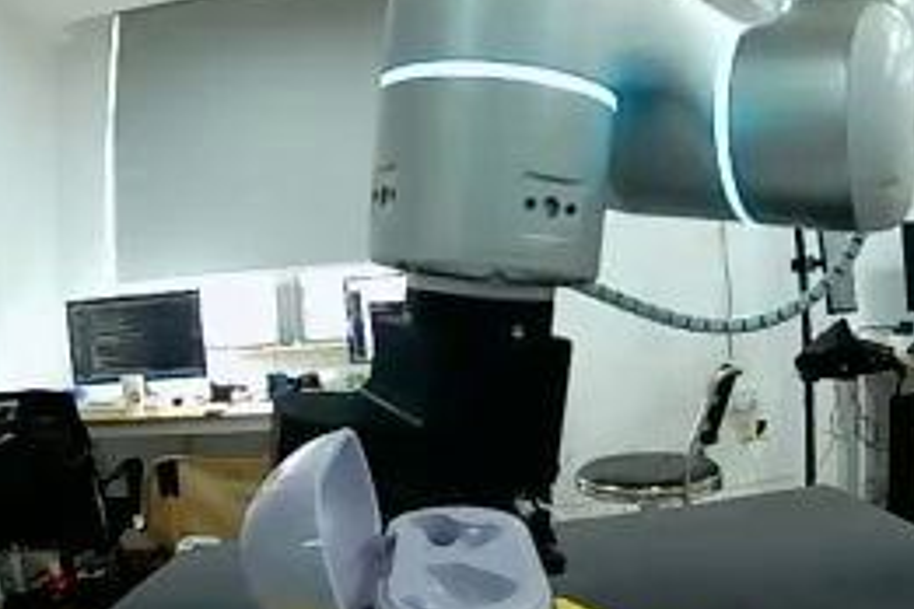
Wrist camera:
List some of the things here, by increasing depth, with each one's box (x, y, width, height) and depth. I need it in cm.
black office chair: [574, 364, 168, 144], 169.6 cm
computer monitor: [67, 290, 140, 95], 267.2 cm

